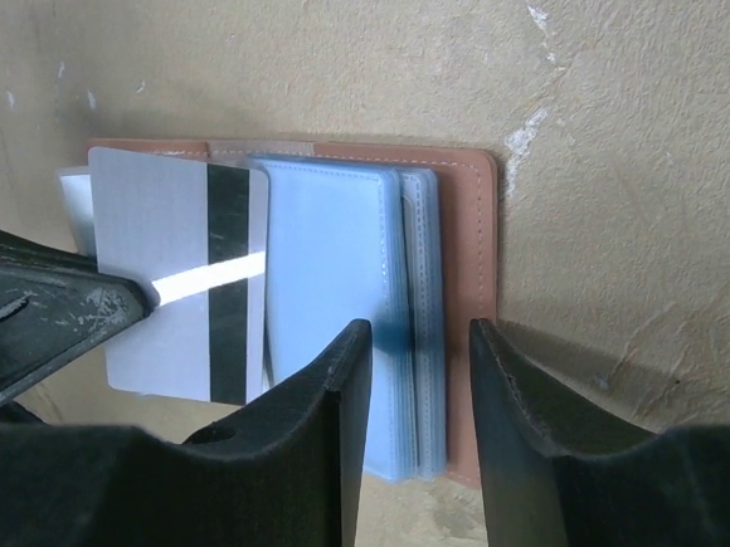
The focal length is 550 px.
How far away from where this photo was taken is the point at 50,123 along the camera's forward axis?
263 millimetres

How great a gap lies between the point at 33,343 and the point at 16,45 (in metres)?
0.151

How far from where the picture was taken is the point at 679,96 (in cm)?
10.4

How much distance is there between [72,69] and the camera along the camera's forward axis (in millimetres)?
237

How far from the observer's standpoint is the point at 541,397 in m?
0.087

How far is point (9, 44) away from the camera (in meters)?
0.262

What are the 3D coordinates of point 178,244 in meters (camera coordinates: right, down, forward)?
(-0.058, -0.009, 0.180)

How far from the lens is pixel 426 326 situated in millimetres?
148

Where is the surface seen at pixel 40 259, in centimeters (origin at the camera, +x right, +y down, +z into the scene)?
(-10.3, -0.4, 18.6)

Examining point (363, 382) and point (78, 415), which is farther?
point (78, 415)

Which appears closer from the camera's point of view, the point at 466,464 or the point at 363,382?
the point at 363,382

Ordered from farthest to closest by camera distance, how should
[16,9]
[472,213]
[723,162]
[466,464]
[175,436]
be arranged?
[175,436] → [16,9] → [466,464] → [472,213] → [723,162]

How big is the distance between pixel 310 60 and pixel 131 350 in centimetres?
11.4

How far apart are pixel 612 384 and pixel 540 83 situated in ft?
0.249

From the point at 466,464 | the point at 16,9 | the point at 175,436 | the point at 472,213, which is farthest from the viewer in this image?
the point at 175,436

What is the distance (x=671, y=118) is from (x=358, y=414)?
3.51 inches

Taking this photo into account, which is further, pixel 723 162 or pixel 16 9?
pixel 16 9

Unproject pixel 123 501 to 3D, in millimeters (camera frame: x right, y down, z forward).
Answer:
(-15, 14, 35)

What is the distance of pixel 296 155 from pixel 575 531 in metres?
0.141

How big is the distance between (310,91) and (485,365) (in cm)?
9.9

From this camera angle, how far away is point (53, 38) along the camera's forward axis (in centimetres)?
23.9

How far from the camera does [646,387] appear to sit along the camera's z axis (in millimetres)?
127

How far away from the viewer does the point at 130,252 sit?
0.184 metres
